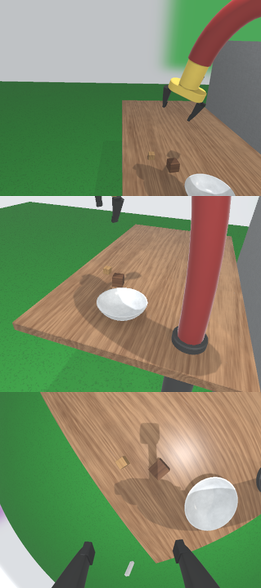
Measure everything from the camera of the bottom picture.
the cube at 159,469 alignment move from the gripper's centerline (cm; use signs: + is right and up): [6.4, 1.8]
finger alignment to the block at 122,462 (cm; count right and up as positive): [-2.5, 2.3]
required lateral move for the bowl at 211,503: right
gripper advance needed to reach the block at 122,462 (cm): 25.1
